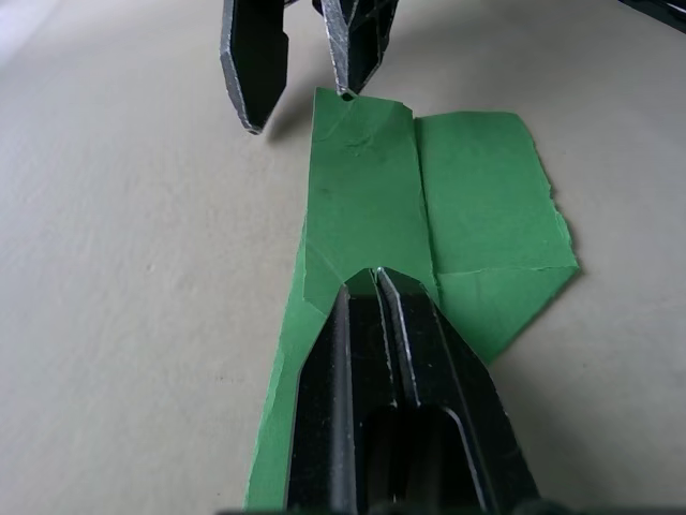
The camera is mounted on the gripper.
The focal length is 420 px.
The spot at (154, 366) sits 11 centimeters from the camera.
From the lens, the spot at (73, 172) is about 16 centimeters away.
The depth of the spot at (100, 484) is 9 centimeters.
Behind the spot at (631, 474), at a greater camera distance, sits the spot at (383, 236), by 4 centimeters.
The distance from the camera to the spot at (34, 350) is 11 centimeters.
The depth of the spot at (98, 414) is 10 centimeters.
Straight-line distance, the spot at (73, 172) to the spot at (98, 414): 10 centimeters.
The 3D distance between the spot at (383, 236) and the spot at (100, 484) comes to 9 centimeters.
